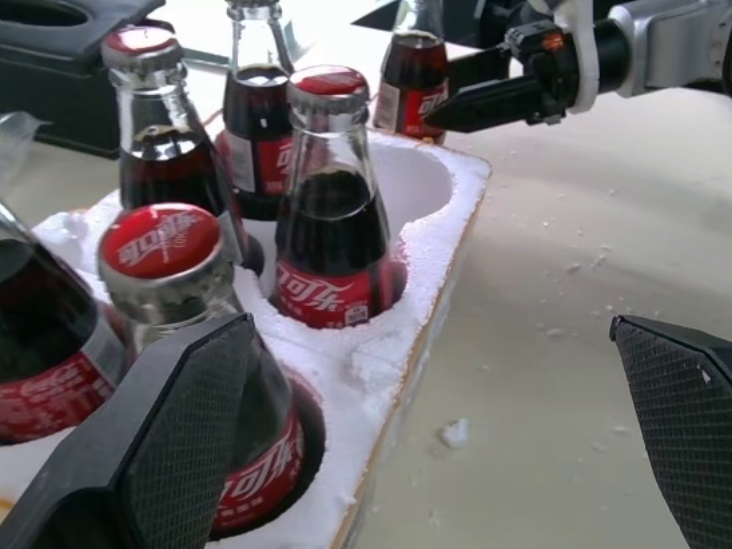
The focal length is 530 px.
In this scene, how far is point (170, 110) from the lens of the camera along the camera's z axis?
20.8 cm

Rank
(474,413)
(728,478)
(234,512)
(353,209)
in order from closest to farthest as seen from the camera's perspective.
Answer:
(728,478), (234,512), (353,209), (474,413)

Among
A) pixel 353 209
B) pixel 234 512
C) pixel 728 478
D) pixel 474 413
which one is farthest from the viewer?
pixel 474 413

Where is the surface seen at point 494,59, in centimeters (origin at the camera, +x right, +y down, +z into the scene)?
(9.2, -15.4, 37.7)

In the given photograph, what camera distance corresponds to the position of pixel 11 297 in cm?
15.8

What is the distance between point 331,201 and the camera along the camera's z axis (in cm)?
19.6

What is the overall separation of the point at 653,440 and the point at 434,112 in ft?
0.968

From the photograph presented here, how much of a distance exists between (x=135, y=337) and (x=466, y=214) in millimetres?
177

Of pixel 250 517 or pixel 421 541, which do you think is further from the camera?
pixel 421 541

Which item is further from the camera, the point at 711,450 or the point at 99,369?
the point at 99,369

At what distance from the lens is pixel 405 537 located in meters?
0.236

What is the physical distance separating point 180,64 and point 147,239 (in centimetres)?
11.3

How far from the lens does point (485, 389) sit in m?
0.296

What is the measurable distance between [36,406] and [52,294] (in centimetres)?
3.7

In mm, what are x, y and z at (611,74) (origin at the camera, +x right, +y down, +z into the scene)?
(151, -124, 321)

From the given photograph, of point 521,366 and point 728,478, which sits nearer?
point 728,478

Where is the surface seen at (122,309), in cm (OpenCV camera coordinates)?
(-5.4, 0.8, 11.8)

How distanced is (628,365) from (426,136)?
28.9 centimetres

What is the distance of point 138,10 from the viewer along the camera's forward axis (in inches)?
17.62

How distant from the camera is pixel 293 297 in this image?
215mm

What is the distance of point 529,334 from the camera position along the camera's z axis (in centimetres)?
32.7

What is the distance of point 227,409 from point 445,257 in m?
0.166

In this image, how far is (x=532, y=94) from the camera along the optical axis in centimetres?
32.2
